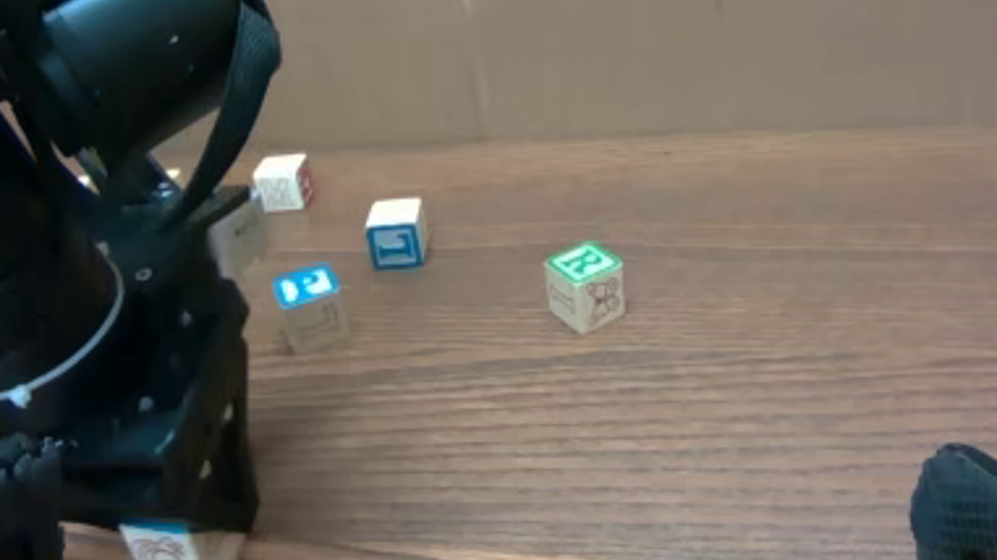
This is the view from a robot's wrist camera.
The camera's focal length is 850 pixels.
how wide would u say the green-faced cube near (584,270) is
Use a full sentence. A gripper closing on the green-faced cube near (584,270) needs an opening of about 3.8 cm.
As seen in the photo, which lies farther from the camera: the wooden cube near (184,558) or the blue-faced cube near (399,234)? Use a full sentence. Looking at the wooden cube near (184,558) and the blue-faced cube near (399,234), the one further back is the blue-faced cube.
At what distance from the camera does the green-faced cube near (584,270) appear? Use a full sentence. Relative to the camera, the green-faced cube near (584,270) sits at a depth of 41.6 cm.
